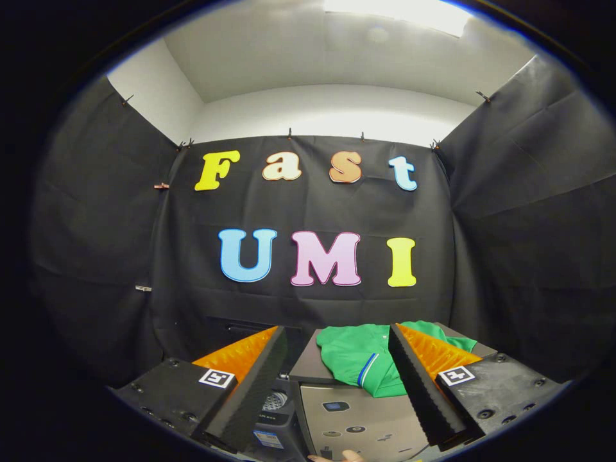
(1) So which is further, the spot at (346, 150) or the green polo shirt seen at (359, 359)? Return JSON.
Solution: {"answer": "spot at (346, 150)"}
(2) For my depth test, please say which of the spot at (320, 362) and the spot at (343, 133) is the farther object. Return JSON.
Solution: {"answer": "spot at (343, 133)"}
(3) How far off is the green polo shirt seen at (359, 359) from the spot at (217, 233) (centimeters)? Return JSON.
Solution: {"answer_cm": 98.9}
